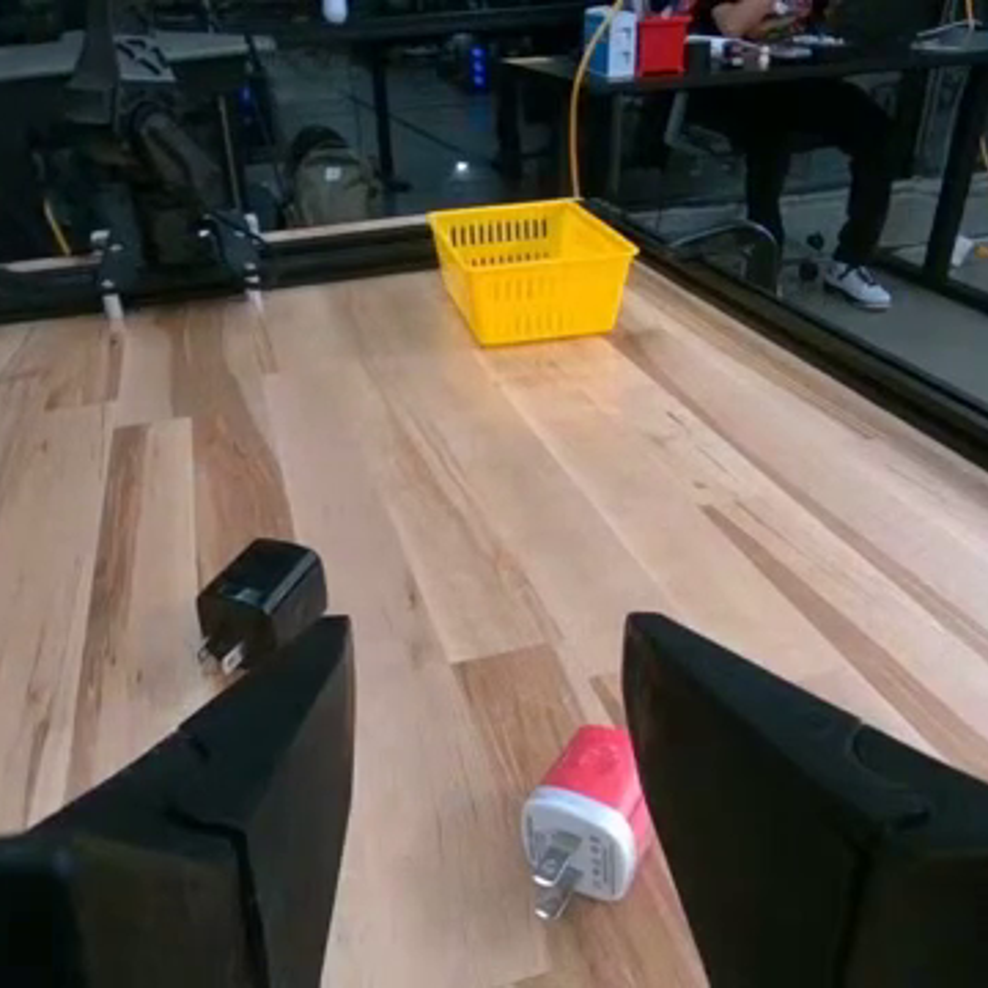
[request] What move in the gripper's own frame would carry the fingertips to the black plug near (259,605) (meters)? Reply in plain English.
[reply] The TCP reaches the black plug near (259,605) after a tool-frame translation of 0.065 m left, 0.088 m down and 0.179 m forward.
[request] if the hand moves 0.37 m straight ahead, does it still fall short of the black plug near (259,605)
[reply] no
